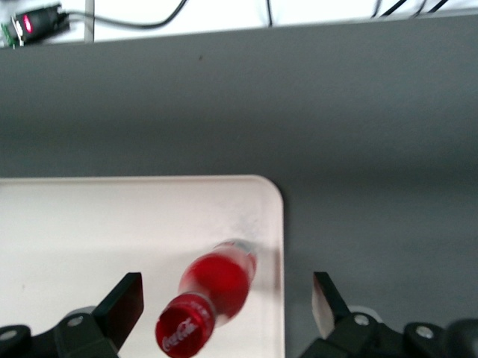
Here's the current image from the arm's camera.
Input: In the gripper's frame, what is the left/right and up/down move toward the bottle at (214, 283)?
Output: It's 9 mm left and 21 mm down.
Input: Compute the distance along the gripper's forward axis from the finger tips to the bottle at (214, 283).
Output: The bottle at (214, 283) is 33 mm ahead.
